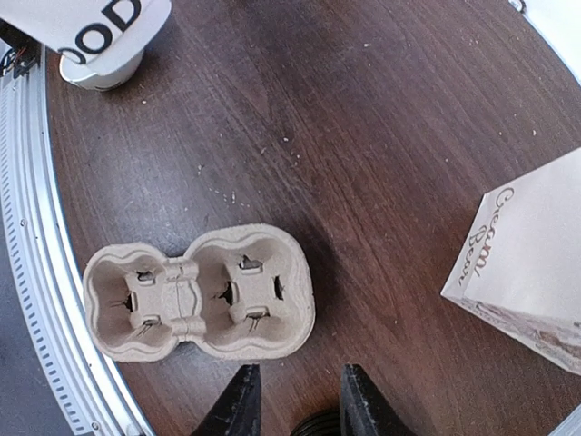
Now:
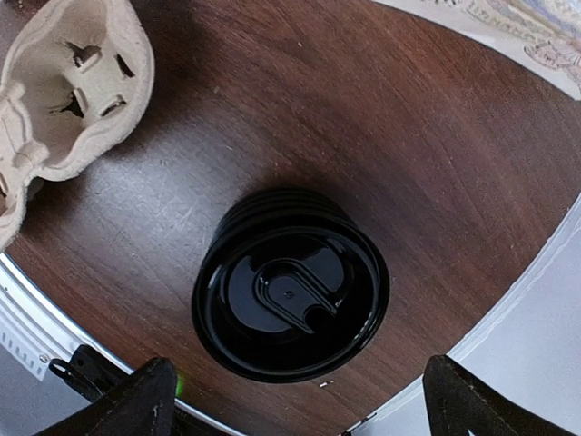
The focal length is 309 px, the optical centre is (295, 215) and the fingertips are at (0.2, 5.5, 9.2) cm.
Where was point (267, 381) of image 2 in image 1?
out of view
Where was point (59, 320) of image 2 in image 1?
[129, 408]
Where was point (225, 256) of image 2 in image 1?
out of view
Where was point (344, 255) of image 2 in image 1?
out of view
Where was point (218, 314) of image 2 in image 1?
out of view
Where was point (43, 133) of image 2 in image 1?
[206, 313]
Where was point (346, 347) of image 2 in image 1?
out of view
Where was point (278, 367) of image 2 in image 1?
out of view
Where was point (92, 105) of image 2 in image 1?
[241, 301]
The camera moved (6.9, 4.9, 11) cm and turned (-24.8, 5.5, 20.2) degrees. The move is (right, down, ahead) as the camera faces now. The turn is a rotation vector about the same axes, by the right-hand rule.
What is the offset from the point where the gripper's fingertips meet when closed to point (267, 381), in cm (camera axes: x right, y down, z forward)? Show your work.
In image 1: out of view, so can't triangulate
Estimated depth ≈ 13.7 cm
Right of the camera ≈ -1.4 cm
Down from the camera ≈ 8.2 cm
Offset = (right, down, depth) − fingertips = (-1.4, 8.2, 13.7) − (0.2, 5.5, 9.2) = (-1.6, 2.7, 4.5) cm
Between the fingers? no
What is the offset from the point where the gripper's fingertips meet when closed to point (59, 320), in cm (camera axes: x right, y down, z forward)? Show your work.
In image 1: (129, 408)
Lens distortion: too large to triangulate
Estimated depth ≈ 20.8 cm
Right of the camera ≈ -21.0 cm
Down from the camera ≈ 9.3 cm
Offset = (right, down, depth) − fingertips = (-21.0, 9.3, 20.8) − (0.2, 5.5, 9.2) = (-21.2, 3.8, 11.6) cm
Between the fingers? no
